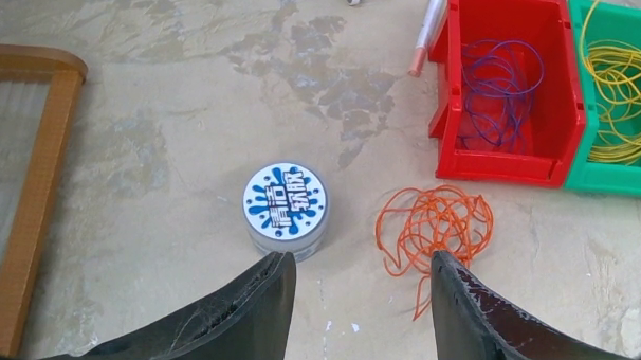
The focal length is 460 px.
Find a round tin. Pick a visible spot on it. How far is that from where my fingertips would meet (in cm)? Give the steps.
Where the fingertips would meet: at (361, 261), depth ~ 14.8 cm
Round tin: at (287, 196), depth ~ 33.0 cm
Forward = object depth - fingertip depth = 33.0 - 14.8 = 18.2 cm
Right of the fingertips ~ -6.4 cm
Down from the fingertips ~ -1.6 cm
Distance = sqrt(forward**2 + right**2 + down**2) = sqrt(18.2**2 + (-6.4)**2 + (-1.6)**2) = 19.4 cm
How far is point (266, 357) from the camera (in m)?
0.109
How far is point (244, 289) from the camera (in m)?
0.104
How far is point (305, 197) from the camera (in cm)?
33.1
